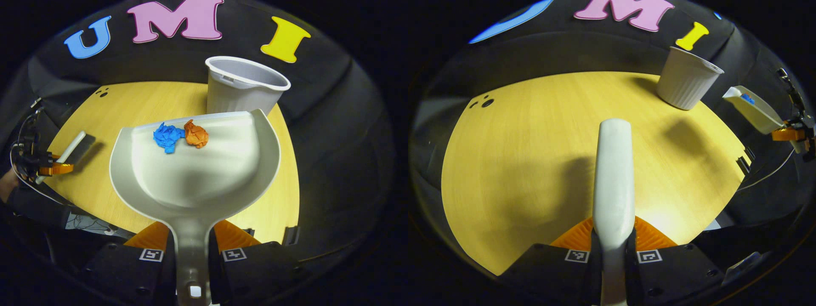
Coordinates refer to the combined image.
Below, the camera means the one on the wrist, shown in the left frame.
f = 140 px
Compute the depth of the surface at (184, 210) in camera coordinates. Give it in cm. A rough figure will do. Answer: ~12 cm.
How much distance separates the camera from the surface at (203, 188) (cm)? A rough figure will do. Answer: ~14 cm.
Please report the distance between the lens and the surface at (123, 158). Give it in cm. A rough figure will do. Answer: ~14 cm.
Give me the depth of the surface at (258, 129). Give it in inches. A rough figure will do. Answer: ~6 in.
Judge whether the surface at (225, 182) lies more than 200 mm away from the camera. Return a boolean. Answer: False
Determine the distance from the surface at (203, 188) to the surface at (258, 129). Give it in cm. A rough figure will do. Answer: ~10 cm.
